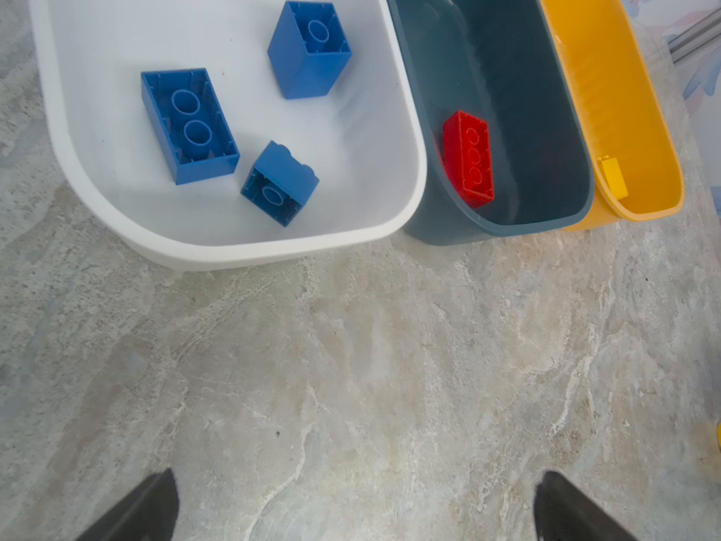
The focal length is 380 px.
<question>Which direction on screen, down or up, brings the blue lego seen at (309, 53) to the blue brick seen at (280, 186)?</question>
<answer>down</answer>
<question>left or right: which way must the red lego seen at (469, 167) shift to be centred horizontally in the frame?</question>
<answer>left</answer>
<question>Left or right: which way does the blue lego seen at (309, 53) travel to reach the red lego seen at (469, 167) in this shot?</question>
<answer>right</answer>
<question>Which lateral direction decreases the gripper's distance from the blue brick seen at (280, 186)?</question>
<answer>left</answer>
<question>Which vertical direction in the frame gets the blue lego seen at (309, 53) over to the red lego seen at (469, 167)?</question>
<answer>down</answer>
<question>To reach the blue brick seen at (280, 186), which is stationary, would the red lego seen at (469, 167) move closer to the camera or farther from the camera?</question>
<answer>closer</answer>
